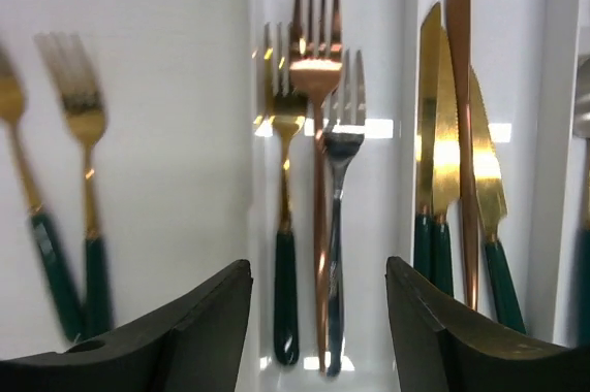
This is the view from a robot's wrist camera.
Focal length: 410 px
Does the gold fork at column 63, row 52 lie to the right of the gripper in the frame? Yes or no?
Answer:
No
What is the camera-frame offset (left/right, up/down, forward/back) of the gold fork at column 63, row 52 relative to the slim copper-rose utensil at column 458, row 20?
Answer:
Left by 0.218 metres, then down by 0.017 metres, then forward by 0.001 metres
